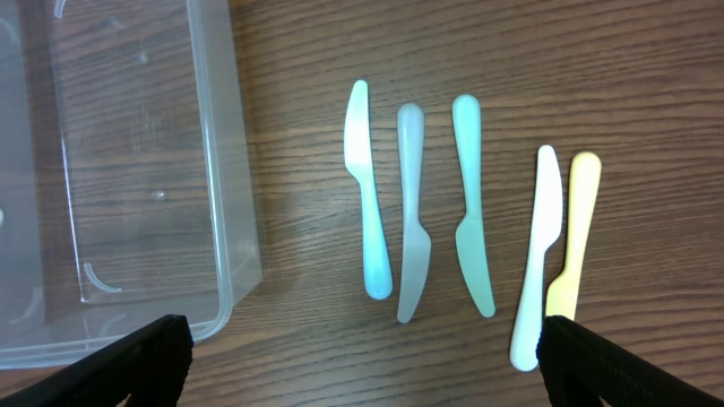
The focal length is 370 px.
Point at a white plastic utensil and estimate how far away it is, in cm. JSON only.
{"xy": [549, 188], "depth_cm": 28.7}
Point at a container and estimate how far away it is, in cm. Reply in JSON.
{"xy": [129, 242], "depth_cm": 31.2}
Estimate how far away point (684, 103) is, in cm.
28.5
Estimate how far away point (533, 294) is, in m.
0.286
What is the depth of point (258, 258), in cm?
30.2
